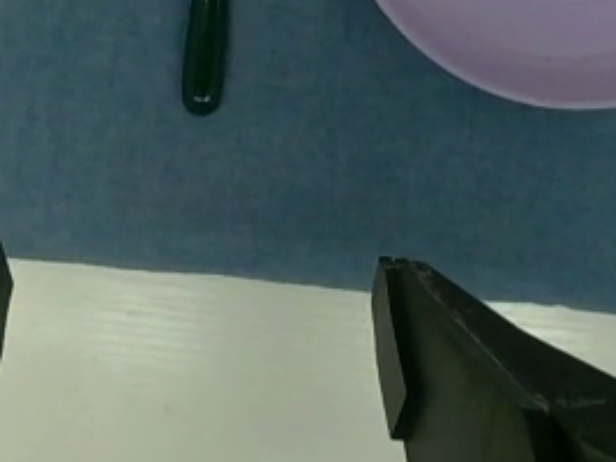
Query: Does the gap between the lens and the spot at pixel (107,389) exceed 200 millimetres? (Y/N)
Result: Y.
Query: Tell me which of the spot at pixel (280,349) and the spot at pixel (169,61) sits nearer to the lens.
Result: Looks like the spot at pixel (169,61).
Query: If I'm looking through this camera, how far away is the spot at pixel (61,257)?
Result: Close to 357 millimetres.
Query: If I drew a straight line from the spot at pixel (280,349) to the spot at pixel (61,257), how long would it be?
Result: Just about 100 millimetres.
